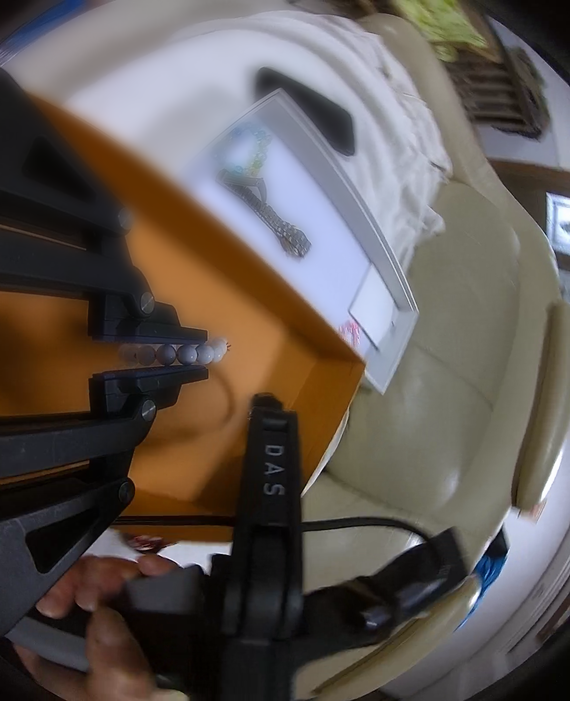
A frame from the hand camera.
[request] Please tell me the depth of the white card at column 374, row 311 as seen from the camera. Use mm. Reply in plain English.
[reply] The white card at column 374, row 311 sits 329 millimetres from the camera.
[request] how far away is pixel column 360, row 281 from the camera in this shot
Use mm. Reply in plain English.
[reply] Looking through the camera, pixel column 360, row 281 is about 301 millimetres away.
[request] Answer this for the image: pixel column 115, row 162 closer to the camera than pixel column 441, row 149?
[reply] yes
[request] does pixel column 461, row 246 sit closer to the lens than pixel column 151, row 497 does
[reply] no
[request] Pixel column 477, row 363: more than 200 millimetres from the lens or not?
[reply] yes
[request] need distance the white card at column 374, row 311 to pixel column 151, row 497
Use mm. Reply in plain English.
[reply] Pixel column 151, row 497 lies at a distance from the white card at column 374, row 311 of about 327 millimetres.
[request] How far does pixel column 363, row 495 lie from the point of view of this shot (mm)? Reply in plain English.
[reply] Relative to the camera, pixel column 363, row 495 sits at a depth of 358 millimetres.
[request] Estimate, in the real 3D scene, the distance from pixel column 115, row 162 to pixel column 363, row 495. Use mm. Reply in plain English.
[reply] The real-world distance between pixel column 115, row 162 and pixel column 363, row 495 is approximately 477 millimetres.
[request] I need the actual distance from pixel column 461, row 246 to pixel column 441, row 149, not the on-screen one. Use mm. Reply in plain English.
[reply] The straight-line distance between pixel column 461, row 246 and pixel column 441, row 149 is 251 millimetres.
